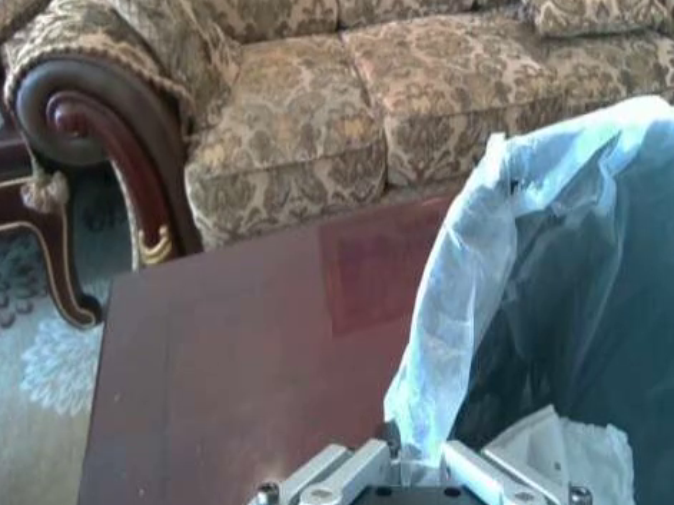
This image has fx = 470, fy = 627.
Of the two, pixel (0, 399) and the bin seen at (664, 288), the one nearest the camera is the bin seen at (664, 288).
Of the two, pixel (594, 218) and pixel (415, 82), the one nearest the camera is pixel (594, 218).
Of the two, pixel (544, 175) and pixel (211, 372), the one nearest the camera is pixel (544, 175).
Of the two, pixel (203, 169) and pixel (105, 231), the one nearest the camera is pixel (203, 169).
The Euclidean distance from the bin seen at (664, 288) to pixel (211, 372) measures 60 cm.
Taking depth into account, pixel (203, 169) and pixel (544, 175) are 107 cm apart.
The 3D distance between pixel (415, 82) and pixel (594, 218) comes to 112 cm.
